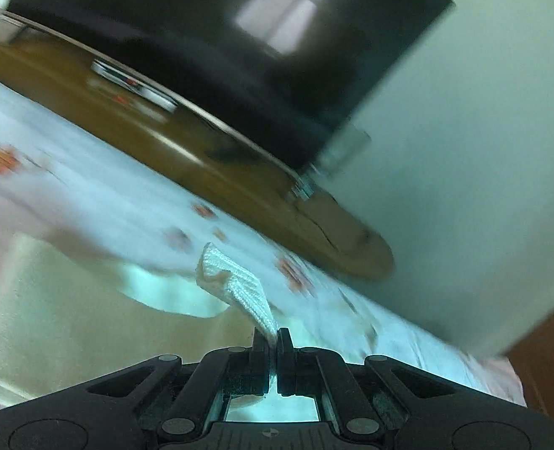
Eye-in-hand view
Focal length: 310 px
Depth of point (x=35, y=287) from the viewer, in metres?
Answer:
0.168 m
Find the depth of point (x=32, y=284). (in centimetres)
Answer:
16.7 cm
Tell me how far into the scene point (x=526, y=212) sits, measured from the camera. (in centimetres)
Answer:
112.6 cm
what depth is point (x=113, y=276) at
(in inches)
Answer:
8.9 in
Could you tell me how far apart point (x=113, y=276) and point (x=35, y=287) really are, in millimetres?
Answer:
68 mm
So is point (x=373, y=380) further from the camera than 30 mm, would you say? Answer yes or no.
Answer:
Yes
